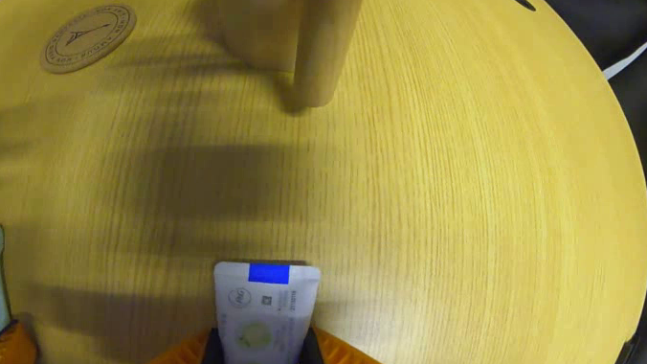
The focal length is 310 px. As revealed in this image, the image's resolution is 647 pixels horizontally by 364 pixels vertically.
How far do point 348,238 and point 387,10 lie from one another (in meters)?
0.217

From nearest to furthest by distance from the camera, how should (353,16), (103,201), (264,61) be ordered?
(353,16), (103,201), (264,61)

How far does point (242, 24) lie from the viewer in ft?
0.479

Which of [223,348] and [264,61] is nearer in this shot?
[223,348]

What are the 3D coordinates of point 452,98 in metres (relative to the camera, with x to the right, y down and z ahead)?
(0.094, -0.067, 0.198)

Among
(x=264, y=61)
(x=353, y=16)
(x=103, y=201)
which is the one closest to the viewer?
(x=353, y=16)

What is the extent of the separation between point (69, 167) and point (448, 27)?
0.322m

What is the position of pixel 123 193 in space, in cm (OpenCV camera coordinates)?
(-10.5, 0.6, 13.8)

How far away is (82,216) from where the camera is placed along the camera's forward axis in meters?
0.129

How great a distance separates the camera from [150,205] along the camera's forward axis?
0.456ft

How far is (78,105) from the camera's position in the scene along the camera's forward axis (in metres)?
0.150

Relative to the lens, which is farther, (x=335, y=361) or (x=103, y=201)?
(x=103, y=201)

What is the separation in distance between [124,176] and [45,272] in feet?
0.276

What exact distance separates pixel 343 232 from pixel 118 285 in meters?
0.121

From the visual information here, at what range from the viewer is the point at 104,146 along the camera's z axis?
0.145 meters

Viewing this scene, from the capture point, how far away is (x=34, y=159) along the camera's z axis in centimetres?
13.3

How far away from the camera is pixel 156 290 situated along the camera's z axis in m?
0.126

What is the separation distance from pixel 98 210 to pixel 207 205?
6.4cm

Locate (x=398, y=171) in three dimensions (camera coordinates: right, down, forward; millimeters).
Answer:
(43, -7, 169)

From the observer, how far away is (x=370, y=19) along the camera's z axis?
21.4 centimetres

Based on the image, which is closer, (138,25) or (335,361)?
(335,361)

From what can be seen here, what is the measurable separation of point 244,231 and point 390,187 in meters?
0.082

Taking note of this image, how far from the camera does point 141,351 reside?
11.3 cm
